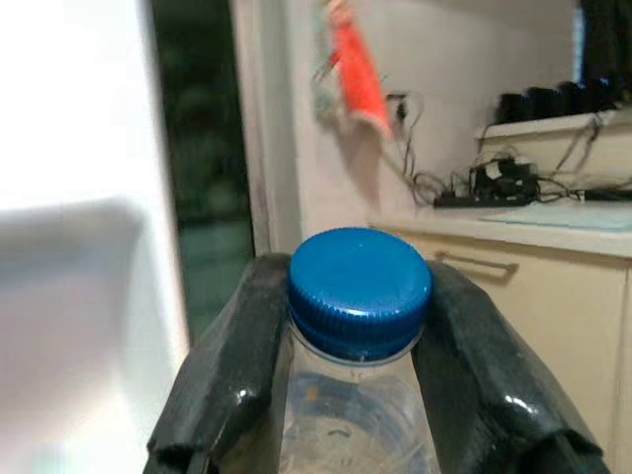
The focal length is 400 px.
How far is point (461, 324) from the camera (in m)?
0.07
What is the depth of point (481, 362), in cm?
6.2
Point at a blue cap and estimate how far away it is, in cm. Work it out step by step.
Pixel: (360, 285)
Edges: (289, 294), (429, 294)
Apparent span = 429 - 289 = 140 px
Actual span ≈ 2.6 cm
Distance = focal length * actual span / apparent span = 400 * 2.6 / 140 = 7.4 cm
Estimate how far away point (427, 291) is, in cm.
7.6
